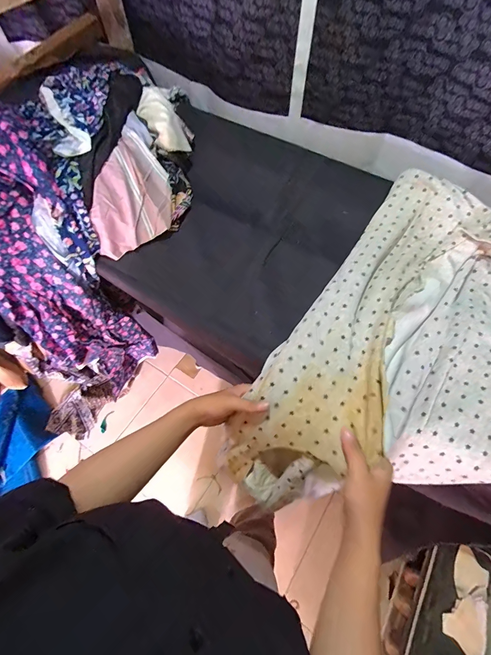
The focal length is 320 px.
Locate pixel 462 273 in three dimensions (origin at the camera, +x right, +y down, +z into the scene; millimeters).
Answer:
(365, -90, 542)

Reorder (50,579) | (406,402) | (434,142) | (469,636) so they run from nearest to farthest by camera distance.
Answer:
(50,579), (406,402), (469,636), (434,142)

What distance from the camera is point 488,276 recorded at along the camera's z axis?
559 millimetres

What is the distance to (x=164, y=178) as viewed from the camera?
598 millimetres

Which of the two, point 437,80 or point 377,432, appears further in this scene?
point 437,80

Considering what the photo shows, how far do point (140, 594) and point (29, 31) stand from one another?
1.562m

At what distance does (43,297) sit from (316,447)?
0.514 meters

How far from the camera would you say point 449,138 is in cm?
72.9

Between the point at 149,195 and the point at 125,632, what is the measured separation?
60.2cm

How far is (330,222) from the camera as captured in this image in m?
0.665

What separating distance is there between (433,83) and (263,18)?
1.270ft

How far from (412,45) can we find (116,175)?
63.7 centimetres

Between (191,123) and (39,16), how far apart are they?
0.781 metres

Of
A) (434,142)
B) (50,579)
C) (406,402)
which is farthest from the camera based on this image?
(434,142)

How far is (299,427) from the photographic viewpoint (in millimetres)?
436

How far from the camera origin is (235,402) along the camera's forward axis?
1.481 ft

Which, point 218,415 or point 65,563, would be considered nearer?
point 65,563

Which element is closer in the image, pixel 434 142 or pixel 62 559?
pixel 62 559

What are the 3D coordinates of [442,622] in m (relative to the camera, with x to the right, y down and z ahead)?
(0.342, 0.512, 0.560)

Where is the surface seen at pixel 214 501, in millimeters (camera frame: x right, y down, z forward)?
(-116, 642, 1190)

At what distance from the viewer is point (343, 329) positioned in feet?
1.542

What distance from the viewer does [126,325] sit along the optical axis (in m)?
0.720

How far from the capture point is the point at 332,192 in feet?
2.240
